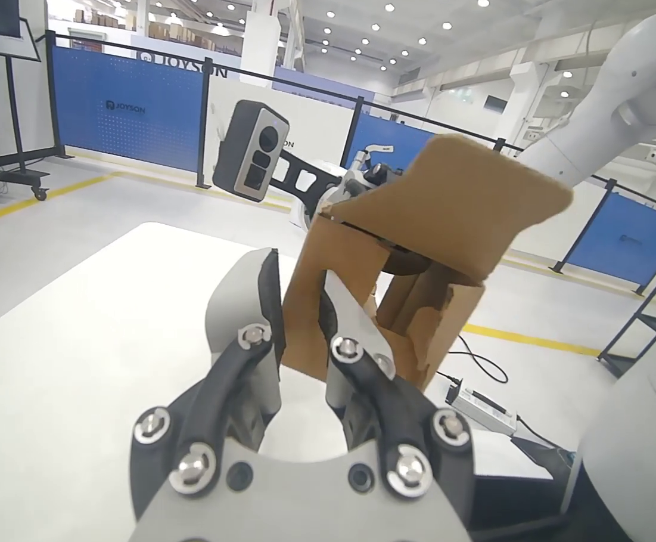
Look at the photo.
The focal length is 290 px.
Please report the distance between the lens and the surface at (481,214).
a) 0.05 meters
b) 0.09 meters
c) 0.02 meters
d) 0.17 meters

b

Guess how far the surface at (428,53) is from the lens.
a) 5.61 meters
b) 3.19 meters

a

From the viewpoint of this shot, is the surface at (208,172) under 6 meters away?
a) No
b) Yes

b

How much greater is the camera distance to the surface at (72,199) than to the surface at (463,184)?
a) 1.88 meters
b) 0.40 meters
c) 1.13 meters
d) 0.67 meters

a

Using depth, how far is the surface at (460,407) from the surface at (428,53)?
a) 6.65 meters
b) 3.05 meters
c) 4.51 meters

a

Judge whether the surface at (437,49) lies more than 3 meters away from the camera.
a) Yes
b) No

a

